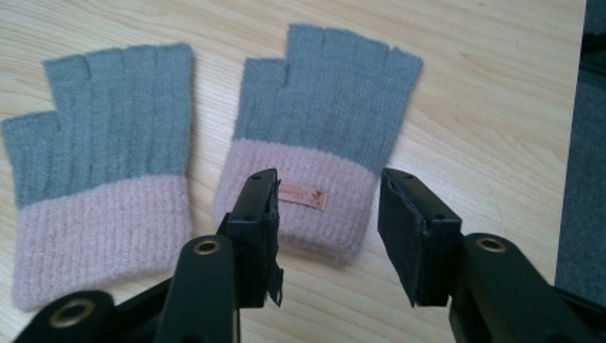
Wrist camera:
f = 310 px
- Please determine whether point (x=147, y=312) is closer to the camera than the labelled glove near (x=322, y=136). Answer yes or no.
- yes
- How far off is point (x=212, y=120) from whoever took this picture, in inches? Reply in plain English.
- The camera is separated from point (x=212, y=120) by 7.8in.
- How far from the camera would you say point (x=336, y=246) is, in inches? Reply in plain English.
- In camera coordinates, point (x=336, y=246) has a depth of 6.2in.
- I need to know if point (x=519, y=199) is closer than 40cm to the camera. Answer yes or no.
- yes
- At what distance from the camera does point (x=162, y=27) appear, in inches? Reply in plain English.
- Point (x=162, y=27) sits 9.0in from the camera.
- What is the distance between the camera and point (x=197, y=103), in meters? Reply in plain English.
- The range from the camera to point (x=197, y=103) is 0.204m.
